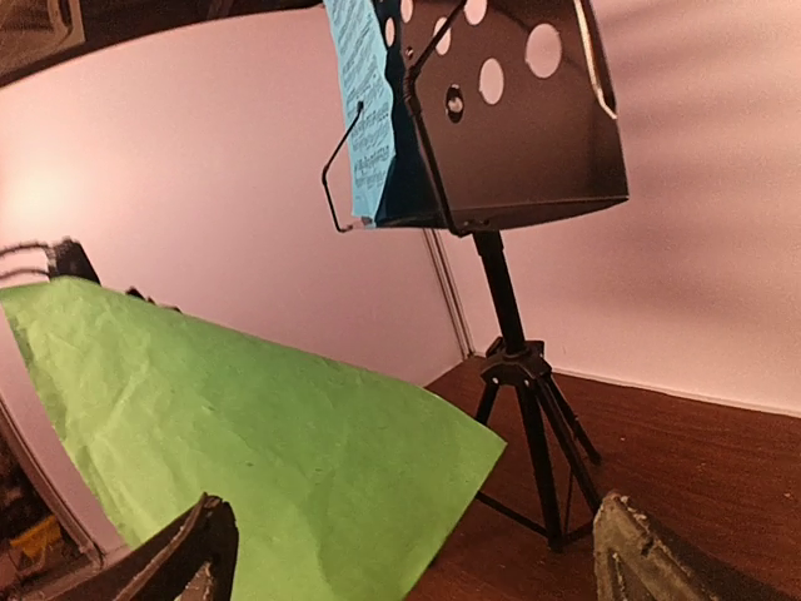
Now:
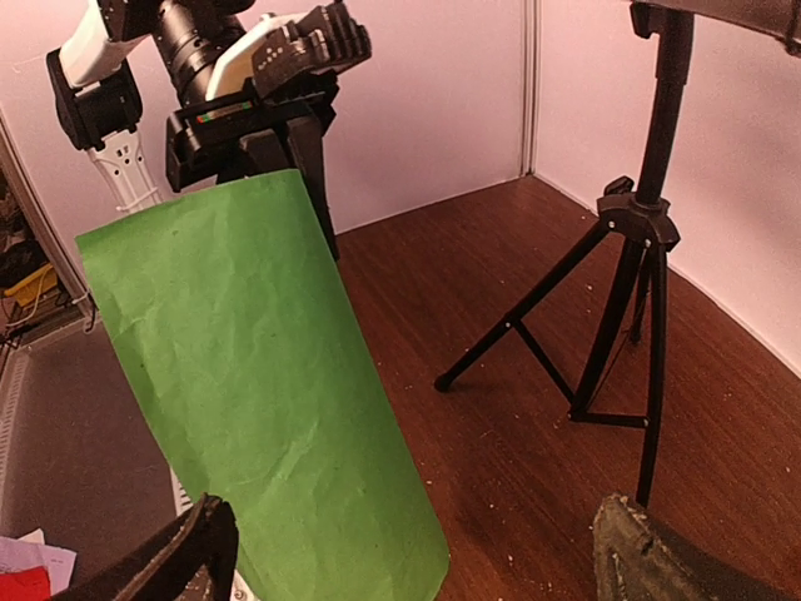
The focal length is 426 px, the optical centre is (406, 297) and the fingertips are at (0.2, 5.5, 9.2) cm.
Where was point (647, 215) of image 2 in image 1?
[518, 361]
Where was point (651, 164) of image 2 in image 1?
[504, 321]
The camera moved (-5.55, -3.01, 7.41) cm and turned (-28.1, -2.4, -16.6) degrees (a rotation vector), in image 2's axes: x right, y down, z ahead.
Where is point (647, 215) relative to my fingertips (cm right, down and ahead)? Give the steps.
Match in image 1: (518, 361)
Lens distortion: too large to triangulate
Depth by eye ≈ 26.3 cm
Right of the camera ≈ 17.0 cm
Down from the camera ≈ -5.8 cm
From the fingertips = (right, down, depth) - fingertips = (17.0, -5.8, 26.3) - (0.2, 5.5, 9.2) = (16.8, -11.3, 17.1) cm
Between the fingers? no
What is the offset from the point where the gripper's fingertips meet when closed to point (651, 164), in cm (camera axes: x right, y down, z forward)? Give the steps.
Match in image 1: (504, 321)
Lens distortion: too large to triangulate
Depth by eye ≈ 24.7 cm
Right of the camera ≈ 16.7 cm
Down from the camera ≈ -9.1 cm
From the fingertips = (right, down, depth) - fingertips = (16.7, -9.1, 24.7) - (0.2, 5.5, 9.2) = (16.5, -14.6, 15.5) cm
Between the fingers? no
